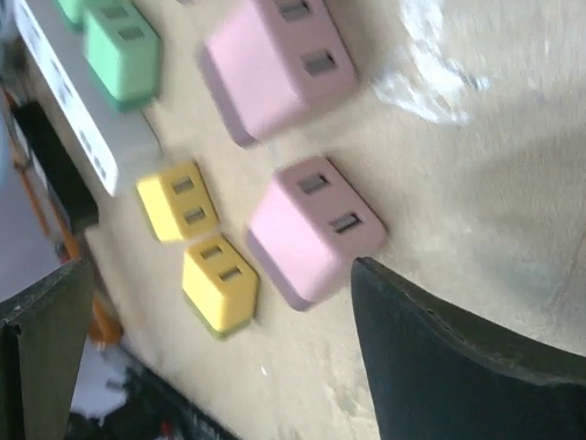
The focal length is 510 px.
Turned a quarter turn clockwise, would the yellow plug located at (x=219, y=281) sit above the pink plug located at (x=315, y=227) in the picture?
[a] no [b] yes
b
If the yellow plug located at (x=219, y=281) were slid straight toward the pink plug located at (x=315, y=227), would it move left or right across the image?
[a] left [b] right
b
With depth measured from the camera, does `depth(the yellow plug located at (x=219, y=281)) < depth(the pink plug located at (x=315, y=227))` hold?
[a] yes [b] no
b
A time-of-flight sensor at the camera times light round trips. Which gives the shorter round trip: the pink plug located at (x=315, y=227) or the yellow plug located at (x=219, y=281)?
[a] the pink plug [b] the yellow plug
a
